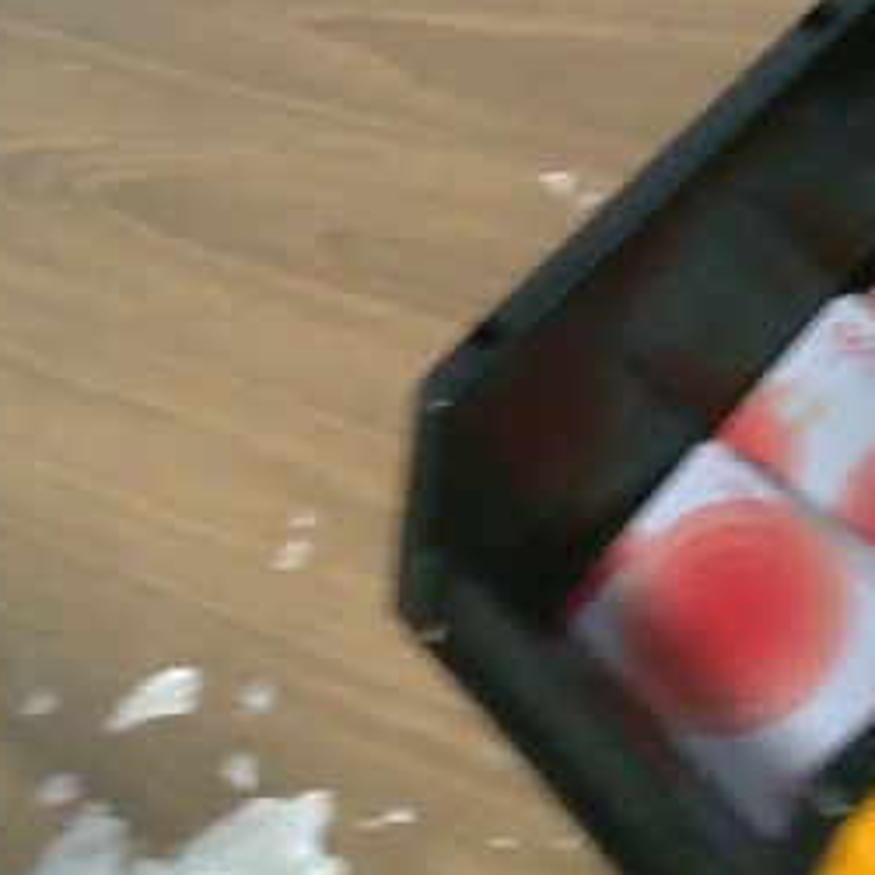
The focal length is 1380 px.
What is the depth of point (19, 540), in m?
0.40
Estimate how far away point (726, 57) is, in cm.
37.0
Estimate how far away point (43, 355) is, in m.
0.43
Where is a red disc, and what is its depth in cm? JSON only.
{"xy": [733, 600], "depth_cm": 30.0}
